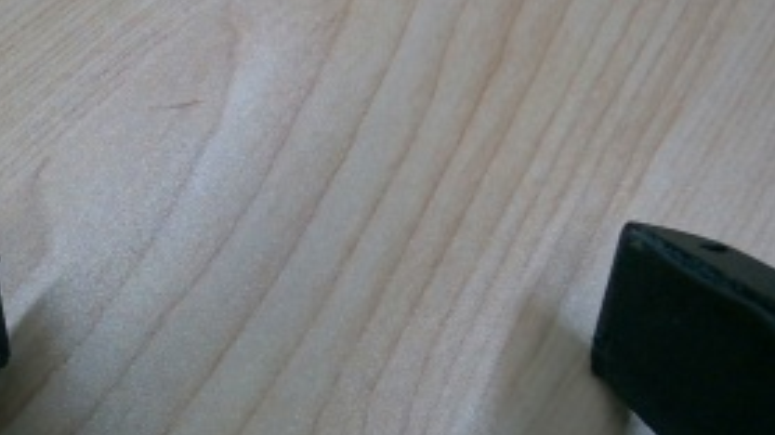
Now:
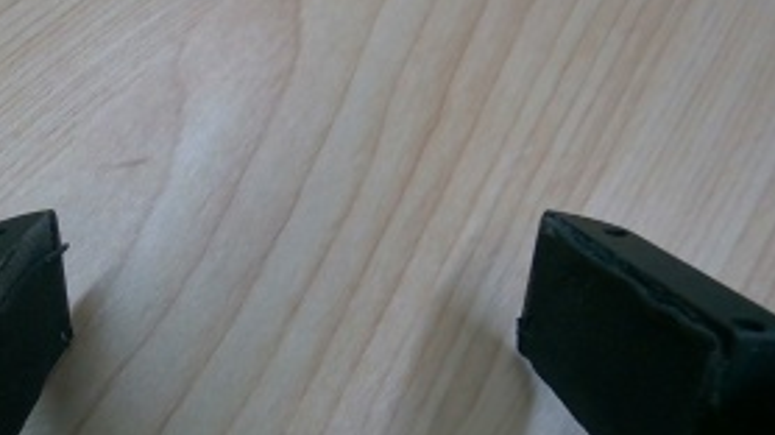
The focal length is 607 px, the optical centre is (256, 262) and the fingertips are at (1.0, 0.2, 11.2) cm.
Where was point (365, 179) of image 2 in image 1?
[422, 121]
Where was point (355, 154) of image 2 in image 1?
[412, 96]
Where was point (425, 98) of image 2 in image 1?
[485, 42]
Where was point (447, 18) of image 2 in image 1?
out of view
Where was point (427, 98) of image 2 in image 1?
[488, 42]
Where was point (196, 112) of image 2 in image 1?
[248, 55]
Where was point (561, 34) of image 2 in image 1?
out of view
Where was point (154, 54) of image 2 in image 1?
out of view
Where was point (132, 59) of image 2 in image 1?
[183, 3]
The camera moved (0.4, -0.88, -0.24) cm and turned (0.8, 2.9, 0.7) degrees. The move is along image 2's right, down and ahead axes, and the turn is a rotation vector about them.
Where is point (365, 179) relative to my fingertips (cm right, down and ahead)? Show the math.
Same point in image 1: (422, 121)
Lens distortion: small
Corrected for the turn = (422, 121) rotated by (-0.8, -2.9, -0.7) degrees = (387, 130)
Shift in y = 130 - 179 = -49 px
Pixels from centre = 130 - 262 = -132 px
Depth = (focal length · move down - pixels from centre · move ahead) / shift = (607 · (-0.88) - (-132) · (-0.24)) / (-49) = (-534.16 - 31.68) / (-49) = -565.84 / (-49) = 11.5 cm
Right of the camera = (x - centre x) · depth / focal length = (365 - 256) · 11.5 / 607 = 2.1 cm
Down from the camera = (y - centre y) · depth / focal length = (179 - 262) · 11.5 / 607 = -1.6 cm
From the fingertips = (right, down, depth) - fingertips = (2.1, -1.6, 11.5) - (1.0, 0.2, 11.2) = (1.1, -1.8, 0.3) cm
Would the fingertips close on that exact spot? maybe
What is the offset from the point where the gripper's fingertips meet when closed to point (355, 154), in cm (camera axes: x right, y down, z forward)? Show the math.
Same point in image 1: (412, 96)
Lens distortion: small
Corrected for the turn = (412, 96) rotated by (-0.8, -2.9, -0.7) degrees = (377, 105)
Shift in y = 105 - 154 = -49 px
Pixels from centre = 105 - 262 = -157 px
Depth = (focal length · move down - pixels from centre · move ahead) / shift = (607 · (-0.88) - (-157) · (-0.24)) / (-49) = (-534.16 - 37.68) / (-49) = -571.84 / (-49) = 11.7 cm
Right of the camera = (x - centre x) · depth / focal length = (355 - 256) · 11.7 / 607 = 1.9 cm
Down from the camera = (y - centre y) · depth / focal length = (154 - 262) · 11.7 / 607 = -2.1 cm
From the fingertips = (right, down, depth) - fingertips = (1.9, -2.1, 11.7) - (1.0, 0.2, 11.2) = (0.9, -2.3, 0.5) cm
Would the fingertips close on that exact spot? no
